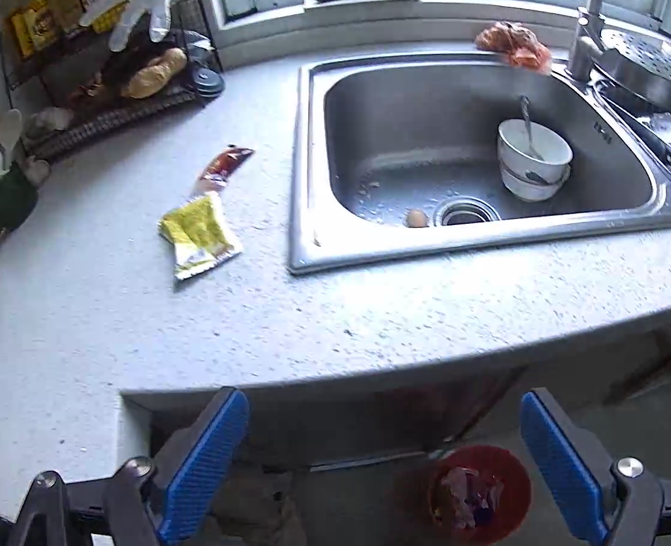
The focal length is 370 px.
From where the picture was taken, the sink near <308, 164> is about thirty-seven centimetres away.
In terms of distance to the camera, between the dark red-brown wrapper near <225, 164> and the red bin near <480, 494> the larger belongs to the red bin.
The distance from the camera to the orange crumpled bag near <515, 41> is forty-six centimetres.
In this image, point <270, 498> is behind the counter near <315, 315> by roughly forty-four centimetres.
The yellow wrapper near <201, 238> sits thirty-two centimetres from the camera.
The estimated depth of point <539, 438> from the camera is nine centimetres.
